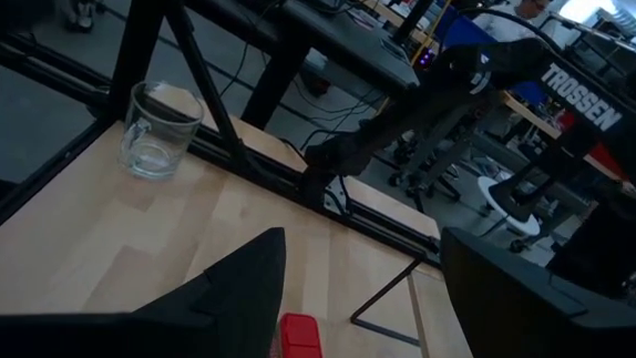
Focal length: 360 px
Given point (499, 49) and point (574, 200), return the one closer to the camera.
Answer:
Point (499, 49).
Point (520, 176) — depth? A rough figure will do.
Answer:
1781 millimetres.
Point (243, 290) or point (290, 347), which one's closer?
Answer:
Point (243, 290).
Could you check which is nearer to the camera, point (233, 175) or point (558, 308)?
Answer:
Point (558, 308).
